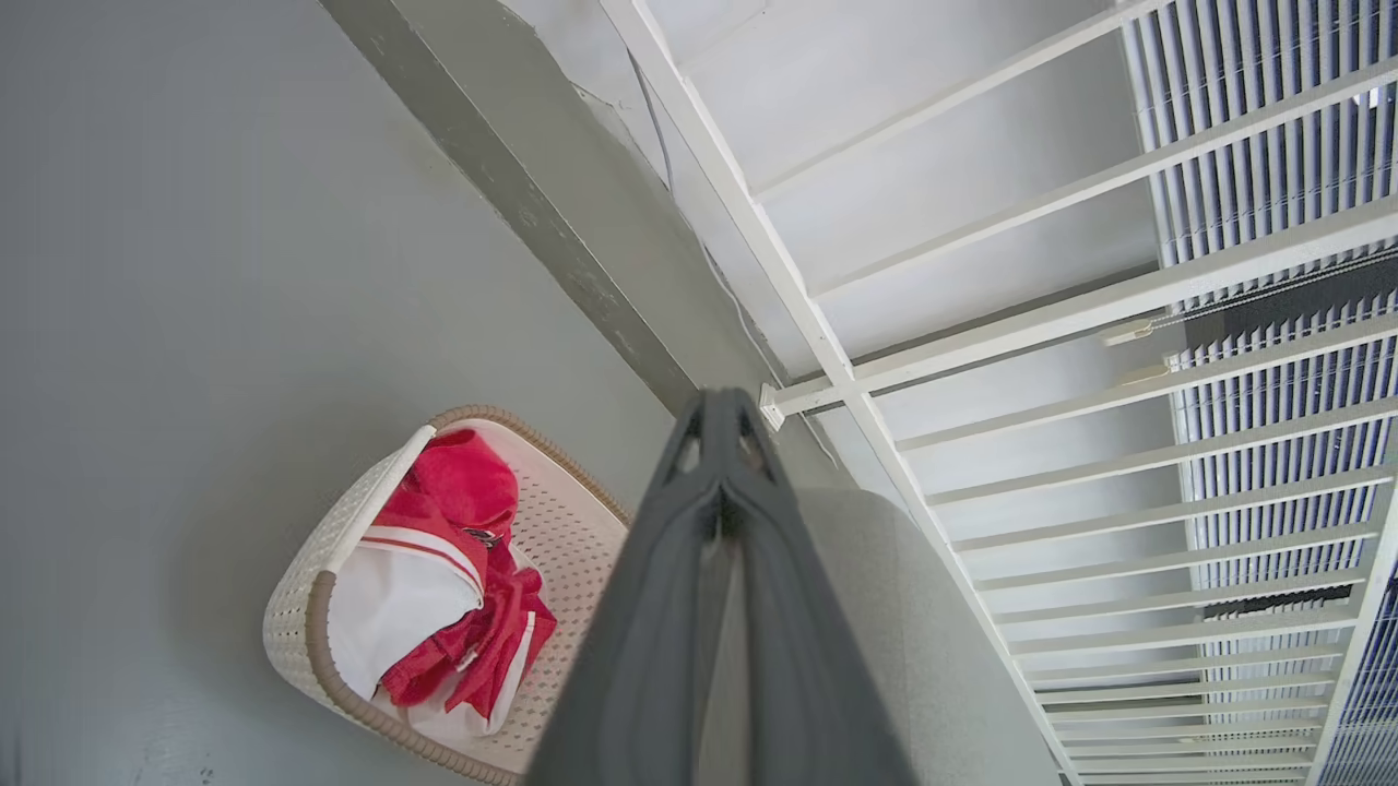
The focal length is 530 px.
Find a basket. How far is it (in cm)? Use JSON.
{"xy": [570, 531], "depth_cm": 53.8}
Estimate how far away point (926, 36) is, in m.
0.802
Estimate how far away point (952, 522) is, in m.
1.275
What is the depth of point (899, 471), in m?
1.084
